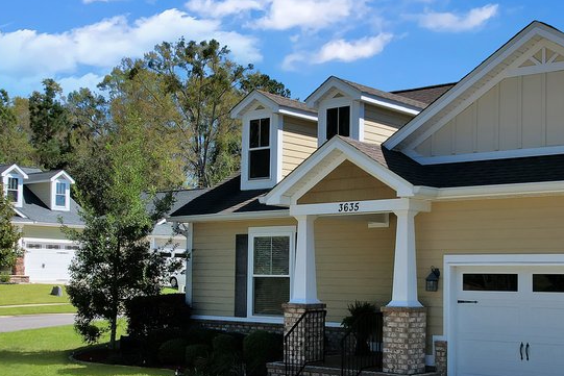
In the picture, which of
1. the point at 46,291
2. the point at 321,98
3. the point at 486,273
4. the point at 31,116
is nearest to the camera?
the point at 486,273

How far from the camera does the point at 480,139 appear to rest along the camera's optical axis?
13336 mm

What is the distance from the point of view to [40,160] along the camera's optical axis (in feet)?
210

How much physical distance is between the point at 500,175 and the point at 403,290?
241 centimetres

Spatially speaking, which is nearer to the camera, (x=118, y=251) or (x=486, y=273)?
(x=486, y=273)

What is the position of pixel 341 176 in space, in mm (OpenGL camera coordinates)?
(1056, 187, -13635)

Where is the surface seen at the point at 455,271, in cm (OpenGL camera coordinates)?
(286, -137, -1254)

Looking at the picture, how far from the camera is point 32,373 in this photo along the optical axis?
1502 centimetres

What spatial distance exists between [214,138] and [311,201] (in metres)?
34.2

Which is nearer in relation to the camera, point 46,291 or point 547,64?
point 547,64

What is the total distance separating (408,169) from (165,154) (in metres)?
32.7

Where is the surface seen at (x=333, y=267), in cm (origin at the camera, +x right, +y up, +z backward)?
(103, -158, -1538)

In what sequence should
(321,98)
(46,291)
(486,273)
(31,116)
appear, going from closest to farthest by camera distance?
1. (486,273)
2. (321,98)
3. (46,291)
4. (31,116)

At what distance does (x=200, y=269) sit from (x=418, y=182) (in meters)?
7.50

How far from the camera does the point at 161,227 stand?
1750 inches

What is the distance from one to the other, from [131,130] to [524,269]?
10.7 meters

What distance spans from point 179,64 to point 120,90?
15.5 feet

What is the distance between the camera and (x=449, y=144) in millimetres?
13789

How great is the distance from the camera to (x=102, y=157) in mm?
47543

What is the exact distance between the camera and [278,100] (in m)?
17.6

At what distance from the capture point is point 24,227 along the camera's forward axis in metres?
39.9

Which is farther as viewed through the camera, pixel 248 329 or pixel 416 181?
pixel 248 329

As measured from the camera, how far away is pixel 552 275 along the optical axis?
452 inches
